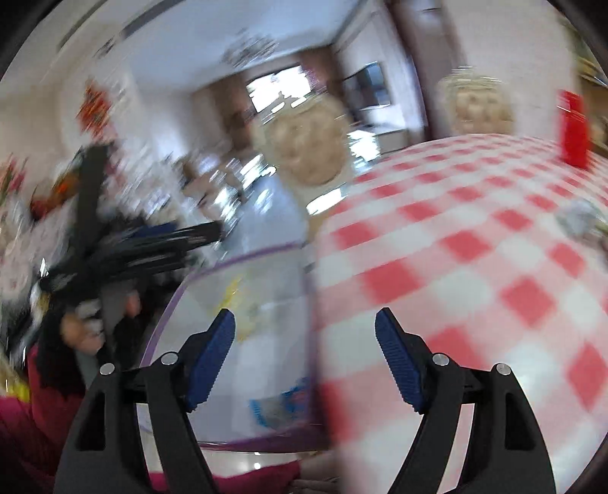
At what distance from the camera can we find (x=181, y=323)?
37.9cm

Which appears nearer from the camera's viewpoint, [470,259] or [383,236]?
[470,259]

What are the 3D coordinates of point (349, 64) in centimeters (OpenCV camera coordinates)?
(87.6, -368.1, 342.1)

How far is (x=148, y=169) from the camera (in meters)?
1.480

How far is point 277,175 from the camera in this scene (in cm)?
102.1

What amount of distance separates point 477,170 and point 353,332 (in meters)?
0.478

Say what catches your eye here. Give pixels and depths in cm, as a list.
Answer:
- blue-and-white snack packet [277,407]: 27.2 cm
- red-and-white checked cloth [475,266]: 21.3 cm

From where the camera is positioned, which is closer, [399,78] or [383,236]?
[383,236]

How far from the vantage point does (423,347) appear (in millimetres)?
75

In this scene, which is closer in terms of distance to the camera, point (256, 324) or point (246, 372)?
point (246, 372)

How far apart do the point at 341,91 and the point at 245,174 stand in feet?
10.220

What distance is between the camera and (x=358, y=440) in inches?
4.86

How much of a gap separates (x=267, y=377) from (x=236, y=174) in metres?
3.398

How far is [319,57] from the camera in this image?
12.886 ft

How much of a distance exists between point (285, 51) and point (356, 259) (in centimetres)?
523.1

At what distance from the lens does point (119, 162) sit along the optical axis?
136.4cm

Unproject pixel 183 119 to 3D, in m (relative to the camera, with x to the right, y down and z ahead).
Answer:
(-2.362, -2.591, 3.567)

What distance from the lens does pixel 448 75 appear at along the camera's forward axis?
1.782m
